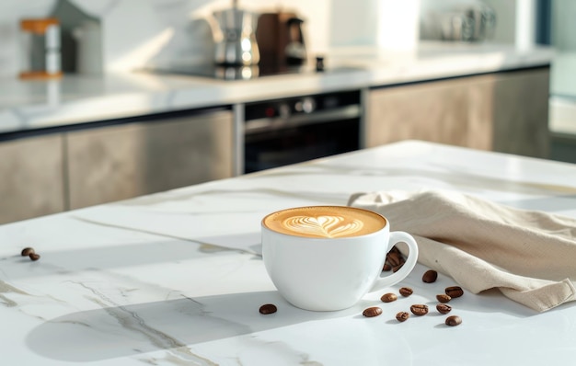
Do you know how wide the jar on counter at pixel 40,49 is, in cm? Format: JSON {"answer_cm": 10.9}
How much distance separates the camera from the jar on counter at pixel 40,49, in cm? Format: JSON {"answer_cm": 377.9}
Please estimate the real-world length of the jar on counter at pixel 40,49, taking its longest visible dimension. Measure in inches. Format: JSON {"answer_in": 6.7}
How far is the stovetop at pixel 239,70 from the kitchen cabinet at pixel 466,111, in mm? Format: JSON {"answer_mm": 896}
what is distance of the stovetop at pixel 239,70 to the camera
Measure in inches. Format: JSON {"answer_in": 152.8}
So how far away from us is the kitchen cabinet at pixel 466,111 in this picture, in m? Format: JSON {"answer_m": 4.388}
